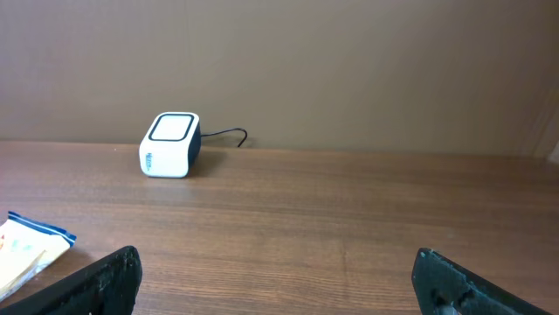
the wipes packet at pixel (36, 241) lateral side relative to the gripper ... Left
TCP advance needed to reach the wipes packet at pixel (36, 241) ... 17.2 cm
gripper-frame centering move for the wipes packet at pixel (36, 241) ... Left by 27.0 cm, down by 14.5 cm
